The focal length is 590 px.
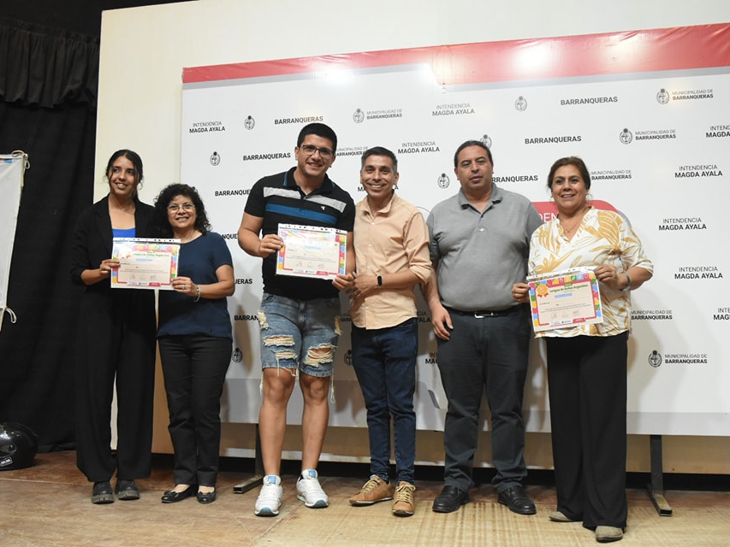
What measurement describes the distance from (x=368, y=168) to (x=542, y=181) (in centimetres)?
105

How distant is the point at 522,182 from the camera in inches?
127

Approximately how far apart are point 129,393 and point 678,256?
287 centimetres

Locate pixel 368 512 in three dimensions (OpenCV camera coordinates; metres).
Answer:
(0.02, 1.09, 2.70)

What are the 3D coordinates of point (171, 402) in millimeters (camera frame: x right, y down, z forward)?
(-940, 626, 2892)

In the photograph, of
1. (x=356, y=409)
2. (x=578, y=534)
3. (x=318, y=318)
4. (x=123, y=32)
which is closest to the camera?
(x=578, y=534)

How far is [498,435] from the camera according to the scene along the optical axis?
2.76m

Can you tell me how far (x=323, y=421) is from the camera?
2828 mm

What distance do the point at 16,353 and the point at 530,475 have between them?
138 inches

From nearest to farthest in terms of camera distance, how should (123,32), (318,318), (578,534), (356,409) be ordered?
(578,534)
(318,318)
(356,409)
(123,32)

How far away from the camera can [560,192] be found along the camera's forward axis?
2501 millimetres

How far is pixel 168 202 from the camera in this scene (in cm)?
300

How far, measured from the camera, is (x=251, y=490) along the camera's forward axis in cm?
315

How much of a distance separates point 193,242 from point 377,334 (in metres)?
1.04

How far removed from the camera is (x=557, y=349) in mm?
2519

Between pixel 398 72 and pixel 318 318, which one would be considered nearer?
pixel 318 318

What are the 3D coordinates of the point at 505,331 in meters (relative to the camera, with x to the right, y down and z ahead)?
(0.65, 0.27, 2.72)

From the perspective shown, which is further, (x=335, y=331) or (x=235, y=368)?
(x=235, y=368)

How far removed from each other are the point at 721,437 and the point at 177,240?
9.93 feet

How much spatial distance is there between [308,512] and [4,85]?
3579 millimetres

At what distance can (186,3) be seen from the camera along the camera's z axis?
12.8ft

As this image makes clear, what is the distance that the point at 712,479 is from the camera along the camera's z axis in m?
3.20

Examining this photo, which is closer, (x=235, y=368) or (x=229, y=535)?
(x=229, y=535)
